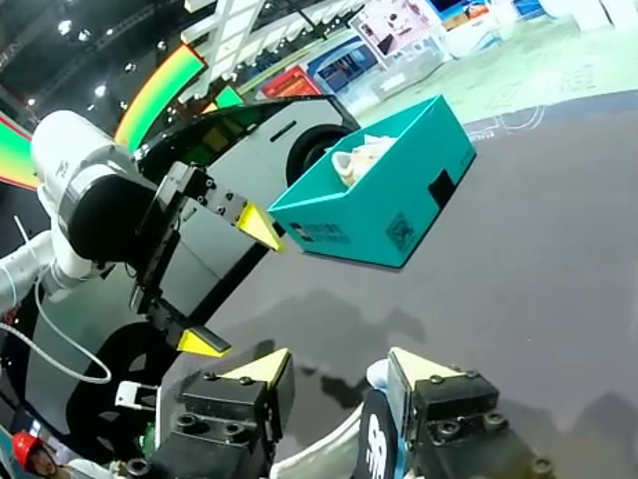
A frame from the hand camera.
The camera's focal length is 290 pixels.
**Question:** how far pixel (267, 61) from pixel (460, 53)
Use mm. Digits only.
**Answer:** 4654

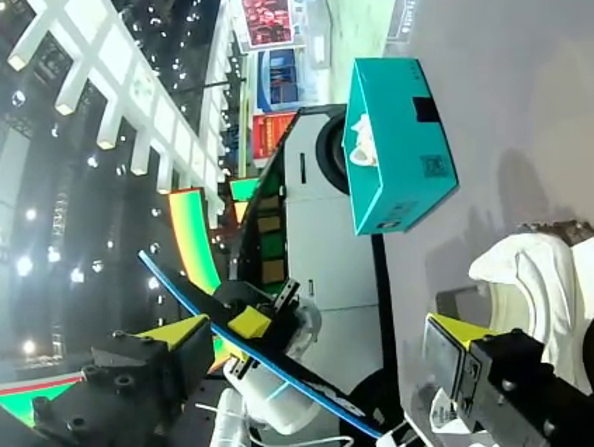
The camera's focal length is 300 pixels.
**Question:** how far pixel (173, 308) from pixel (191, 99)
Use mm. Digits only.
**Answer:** 5622

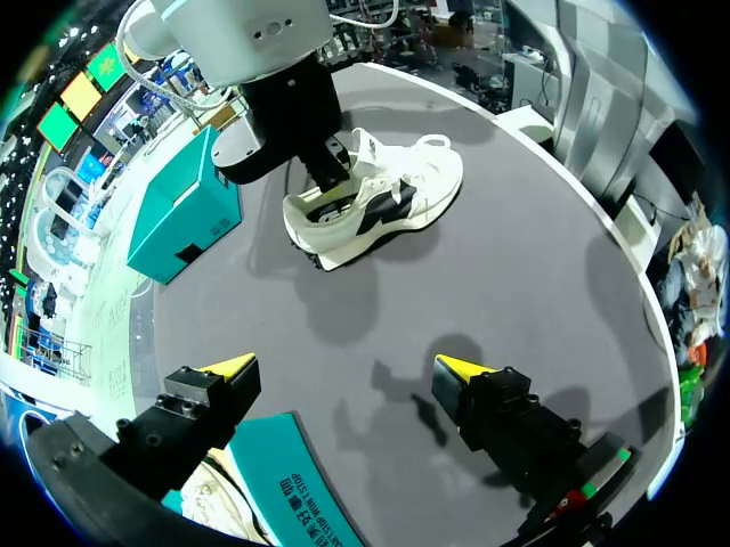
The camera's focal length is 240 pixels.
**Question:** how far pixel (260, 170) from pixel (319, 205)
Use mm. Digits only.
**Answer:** 174

